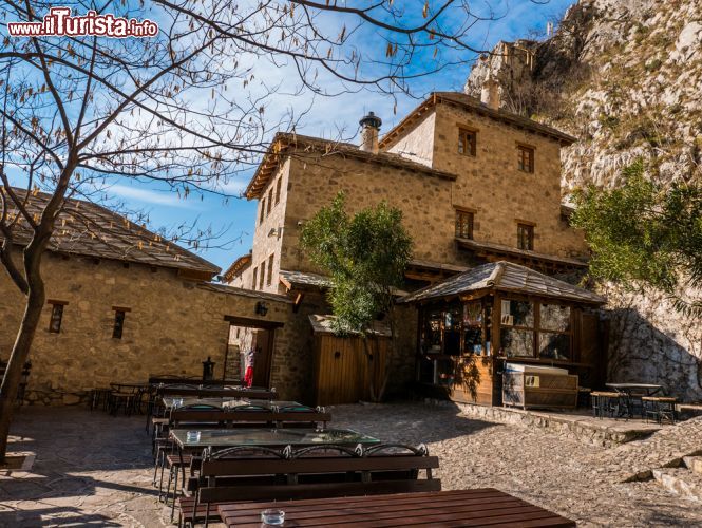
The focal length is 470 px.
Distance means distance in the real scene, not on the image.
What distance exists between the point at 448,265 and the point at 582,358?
17.3ft

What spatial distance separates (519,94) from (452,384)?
2352 centimetres

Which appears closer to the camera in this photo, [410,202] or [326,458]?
[326,458]

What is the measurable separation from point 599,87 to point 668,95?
474 centimetres

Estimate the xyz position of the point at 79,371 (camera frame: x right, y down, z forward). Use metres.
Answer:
(-6.34, 2.50, 10.90)

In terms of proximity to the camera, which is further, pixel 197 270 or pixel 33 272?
pixel 197 270

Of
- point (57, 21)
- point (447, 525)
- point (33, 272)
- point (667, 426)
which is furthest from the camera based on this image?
point (667, 426)

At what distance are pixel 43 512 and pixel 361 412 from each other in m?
7.81

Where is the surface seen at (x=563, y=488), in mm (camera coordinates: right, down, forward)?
(2507, 2651, 5512)

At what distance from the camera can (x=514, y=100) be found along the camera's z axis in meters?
29.4

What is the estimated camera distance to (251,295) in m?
12.9

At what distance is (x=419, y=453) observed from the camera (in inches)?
153

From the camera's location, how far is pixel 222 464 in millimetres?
3312

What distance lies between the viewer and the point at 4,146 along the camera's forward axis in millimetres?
5578

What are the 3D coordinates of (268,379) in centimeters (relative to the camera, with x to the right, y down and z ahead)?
(-232, 325, 1312)

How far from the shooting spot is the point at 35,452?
20.4ft

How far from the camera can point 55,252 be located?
11.0 meters

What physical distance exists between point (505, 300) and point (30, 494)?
958 cm

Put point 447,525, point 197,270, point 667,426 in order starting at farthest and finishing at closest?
point 197,270
point 667,426
point 447,525

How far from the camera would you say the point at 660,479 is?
18.9 feet

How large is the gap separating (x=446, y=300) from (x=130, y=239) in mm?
8205

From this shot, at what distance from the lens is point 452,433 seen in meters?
8.71
